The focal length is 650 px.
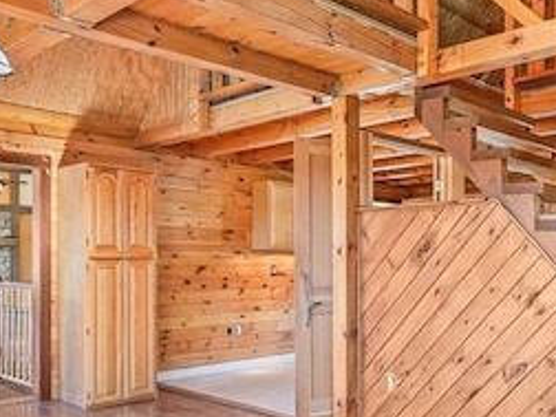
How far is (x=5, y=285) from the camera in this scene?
24.7 feet

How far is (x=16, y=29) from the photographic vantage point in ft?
14.0

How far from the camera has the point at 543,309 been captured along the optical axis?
3.44 meters

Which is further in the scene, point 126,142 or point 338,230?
point 126,142

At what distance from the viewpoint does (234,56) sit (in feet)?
13.3

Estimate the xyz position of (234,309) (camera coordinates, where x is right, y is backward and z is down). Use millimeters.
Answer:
(-415, -7894, 1114)

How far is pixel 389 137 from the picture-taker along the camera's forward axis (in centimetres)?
509

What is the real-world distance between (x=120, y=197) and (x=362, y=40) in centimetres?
324

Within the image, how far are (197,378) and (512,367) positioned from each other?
14.0 ft

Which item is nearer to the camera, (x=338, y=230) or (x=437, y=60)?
(x=437, y=60)

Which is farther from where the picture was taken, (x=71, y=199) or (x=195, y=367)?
(x=195, y=367)

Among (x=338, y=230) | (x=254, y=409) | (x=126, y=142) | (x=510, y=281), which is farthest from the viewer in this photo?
(x=126, y=142)

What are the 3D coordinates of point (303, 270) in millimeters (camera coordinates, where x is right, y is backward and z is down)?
(222, -4903, 431)

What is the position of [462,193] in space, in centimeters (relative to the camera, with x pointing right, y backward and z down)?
(163, -554, -13)

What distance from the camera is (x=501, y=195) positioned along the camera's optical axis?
3.64m

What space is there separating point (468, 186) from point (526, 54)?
3425 mm

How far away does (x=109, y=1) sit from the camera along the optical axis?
9.67ft

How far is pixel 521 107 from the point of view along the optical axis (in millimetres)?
4609

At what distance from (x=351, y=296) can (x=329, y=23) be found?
6.65 feet

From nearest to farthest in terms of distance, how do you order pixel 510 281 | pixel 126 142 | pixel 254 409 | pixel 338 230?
pixel 510 281
pixel 338 230
pixel 254 409
pixel 126 142

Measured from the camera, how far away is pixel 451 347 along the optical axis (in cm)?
399

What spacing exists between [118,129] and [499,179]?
437cm

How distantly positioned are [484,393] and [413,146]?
2103mm
